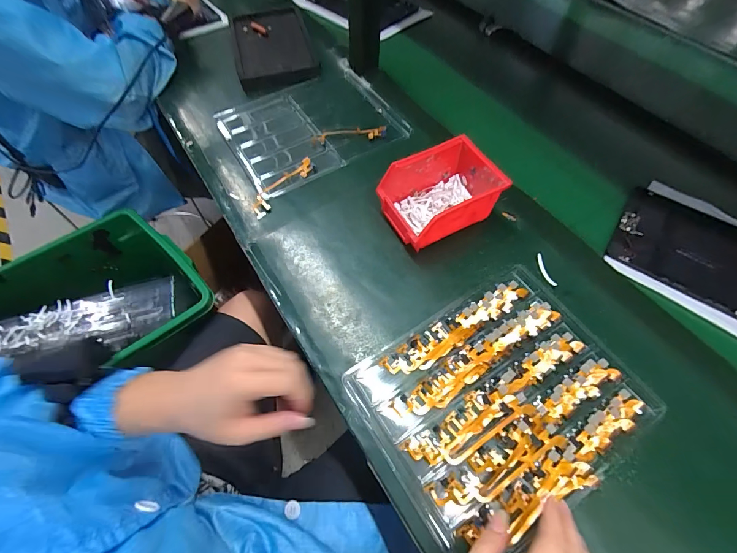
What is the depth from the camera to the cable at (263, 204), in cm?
53.1
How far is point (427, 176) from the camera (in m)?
0.437
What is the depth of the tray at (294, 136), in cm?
60.8
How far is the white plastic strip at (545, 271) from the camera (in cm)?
45.2
